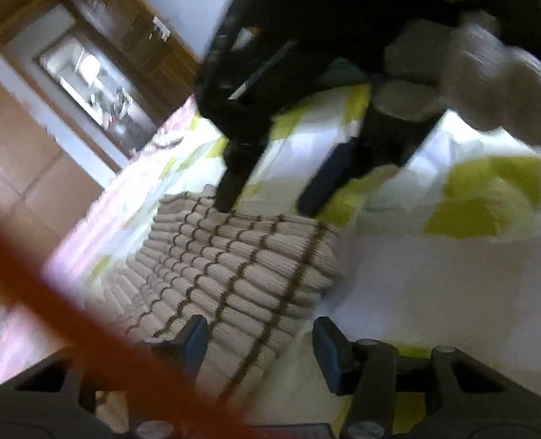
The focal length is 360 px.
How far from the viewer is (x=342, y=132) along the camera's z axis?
0.289 metres

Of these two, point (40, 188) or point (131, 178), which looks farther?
point (40, 188)

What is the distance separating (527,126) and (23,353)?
2.567 ft

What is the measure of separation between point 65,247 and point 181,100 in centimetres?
228.0

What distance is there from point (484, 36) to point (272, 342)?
0.166m

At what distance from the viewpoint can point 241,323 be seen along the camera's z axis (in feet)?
0.616

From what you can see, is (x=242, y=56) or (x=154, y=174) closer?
(x=242, y=56)

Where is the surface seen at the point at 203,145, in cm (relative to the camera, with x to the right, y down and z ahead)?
(-10.3, -11.5, 54.5)

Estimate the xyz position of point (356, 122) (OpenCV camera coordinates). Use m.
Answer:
(0.071, -0.080, 0.283)

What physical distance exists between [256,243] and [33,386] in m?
0.164

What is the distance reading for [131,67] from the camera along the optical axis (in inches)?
113.97

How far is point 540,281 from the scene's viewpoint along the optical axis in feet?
0.368

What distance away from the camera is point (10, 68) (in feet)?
6.856

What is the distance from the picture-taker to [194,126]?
2.195 feet

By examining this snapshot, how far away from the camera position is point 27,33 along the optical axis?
2.418 meters

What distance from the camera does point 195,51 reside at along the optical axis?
7.904 ft

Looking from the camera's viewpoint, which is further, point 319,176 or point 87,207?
point 87,207
